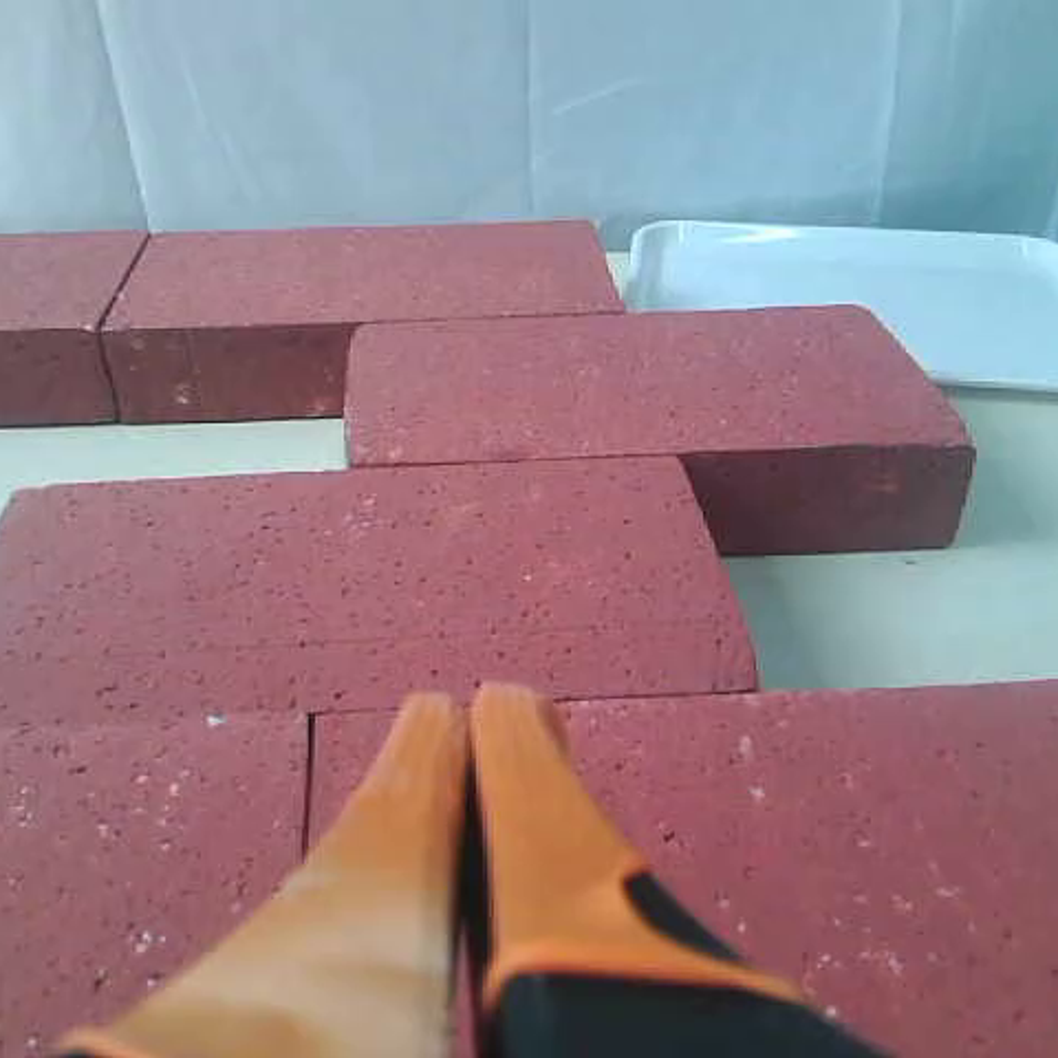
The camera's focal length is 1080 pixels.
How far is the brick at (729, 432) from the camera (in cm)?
41.5
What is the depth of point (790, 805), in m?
0.272
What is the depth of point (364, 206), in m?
0.711
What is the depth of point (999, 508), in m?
0.460
